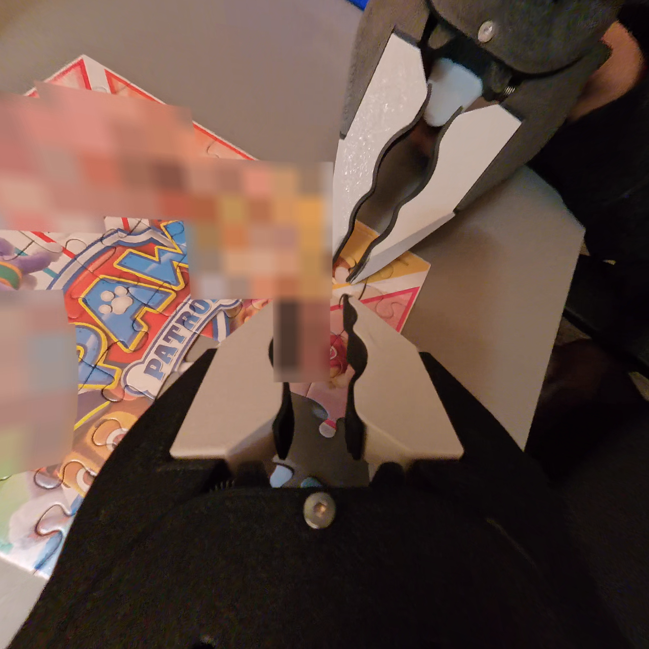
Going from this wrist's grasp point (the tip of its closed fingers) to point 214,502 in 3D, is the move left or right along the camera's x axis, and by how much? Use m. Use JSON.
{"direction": "left", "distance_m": 0.021}

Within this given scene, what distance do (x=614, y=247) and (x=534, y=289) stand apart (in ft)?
0.41

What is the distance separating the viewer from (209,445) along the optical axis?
6.5 centimetres

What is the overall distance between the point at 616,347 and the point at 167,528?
0.40 m

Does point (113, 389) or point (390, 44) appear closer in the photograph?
point (390, 44)

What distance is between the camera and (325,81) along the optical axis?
0.21 m

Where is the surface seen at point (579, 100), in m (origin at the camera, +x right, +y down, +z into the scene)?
(0.165, -0.145, 0.176)

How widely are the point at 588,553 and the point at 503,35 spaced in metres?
0.26

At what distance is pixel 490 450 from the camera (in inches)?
2.54

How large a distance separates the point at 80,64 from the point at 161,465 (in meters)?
0.26

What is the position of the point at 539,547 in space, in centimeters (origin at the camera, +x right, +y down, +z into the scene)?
(3.9, 4.0, 4.9)

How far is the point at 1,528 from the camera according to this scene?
114 mm

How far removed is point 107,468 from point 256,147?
0.20 meters

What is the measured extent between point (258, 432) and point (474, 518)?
0.05 m

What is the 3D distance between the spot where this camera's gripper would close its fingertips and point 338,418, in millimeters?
68

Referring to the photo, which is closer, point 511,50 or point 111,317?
point 511,50

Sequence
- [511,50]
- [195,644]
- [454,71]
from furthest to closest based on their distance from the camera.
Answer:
1. [454,71]
2. [511,50]
3. [195,644]

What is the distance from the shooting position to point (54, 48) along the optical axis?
17.2 centimetres

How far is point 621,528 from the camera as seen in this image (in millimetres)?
152

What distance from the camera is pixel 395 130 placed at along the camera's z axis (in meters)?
0.12

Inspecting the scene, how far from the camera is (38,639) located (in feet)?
0.13

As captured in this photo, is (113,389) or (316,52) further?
(316,52)

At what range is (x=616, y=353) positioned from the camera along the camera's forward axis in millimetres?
288

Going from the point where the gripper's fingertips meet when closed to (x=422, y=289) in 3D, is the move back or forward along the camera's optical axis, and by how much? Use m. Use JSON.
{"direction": "forward", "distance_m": 0.030}

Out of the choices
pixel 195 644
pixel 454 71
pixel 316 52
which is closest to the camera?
pixel 195 644

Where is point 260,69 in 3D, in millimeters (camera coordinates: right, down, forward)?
(-48, -189, 201)

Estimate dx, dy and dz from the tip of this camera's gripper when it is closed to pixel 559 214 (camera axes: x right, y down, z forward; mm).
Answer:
(194, -77, 72)
